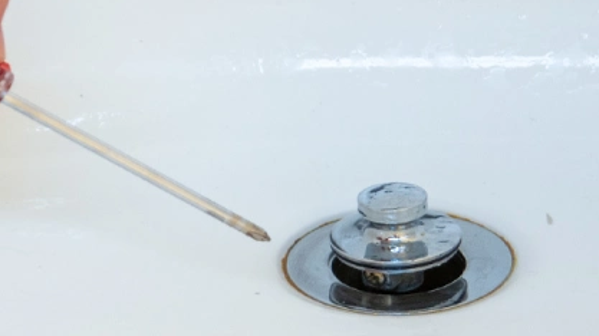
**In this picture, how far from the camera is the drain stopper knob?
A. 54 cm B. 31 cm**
A. 54 cm

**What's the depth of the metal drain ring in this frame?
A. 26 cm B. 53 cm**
B. 53 cm

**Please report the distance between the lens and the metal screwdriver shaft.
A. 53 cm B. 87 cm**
A. 53 cm

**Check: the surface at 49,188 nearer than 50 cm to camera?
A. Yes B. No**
B. No

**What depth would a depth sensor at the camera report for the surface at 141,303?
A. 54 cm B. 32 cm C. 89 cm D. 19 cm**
A. 54 cm

